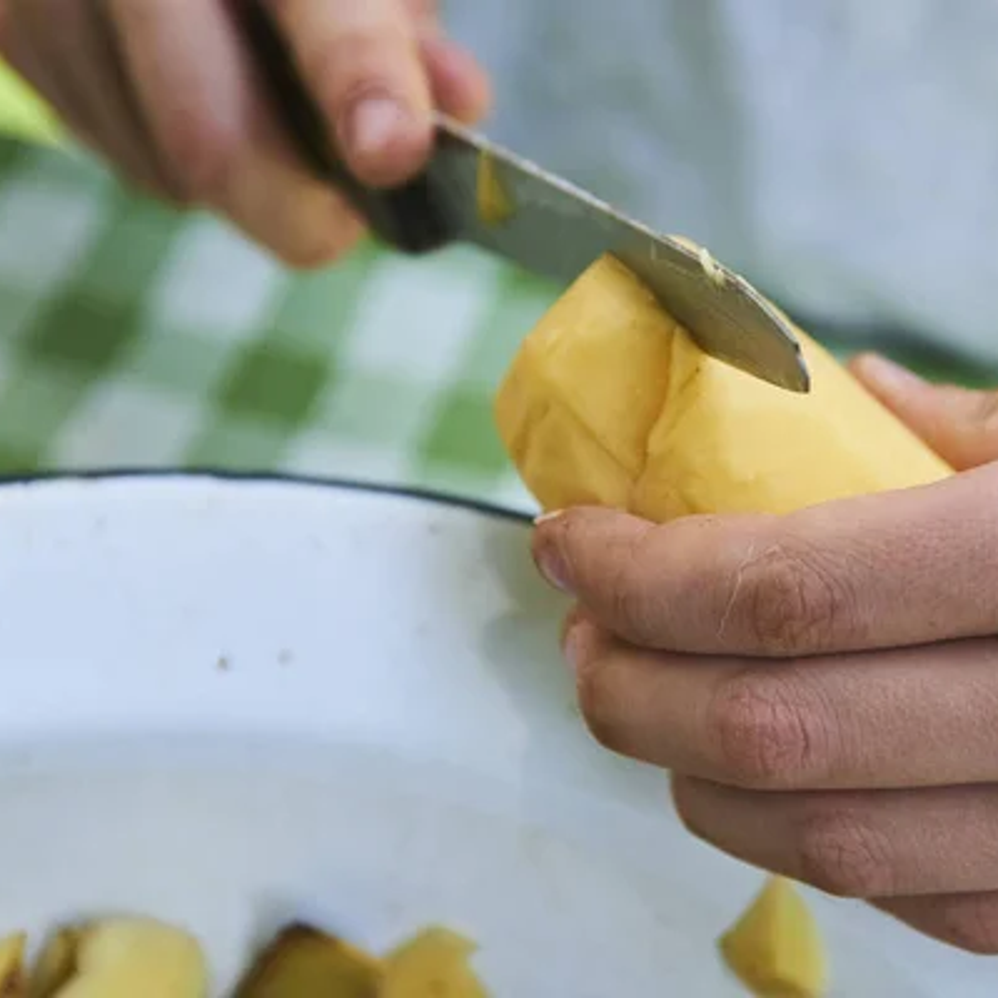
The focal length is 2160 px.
**Question:** The metal knife blade at pixel (590,233) — depth?
**Answer:** 0.302 m

**Question:** What depth would a depth sensor at the camera report for the point at (749,348)?
**Answer:** 0.280 m

**Question:** the depth at the point at (684,684)?
**Answer:** 0.282 m

**Question:** For the log: distance between the metal knife blade at pixel (590,233) and the point at (547,684)?
**Answer:** 0.067 m

**Question:** Quick one: depth of the point at (749,470)?
**Answer:** 0.285 m

**Question:** Quick one: depth of the point at (547,684)?
**Answer:** 0.318 m

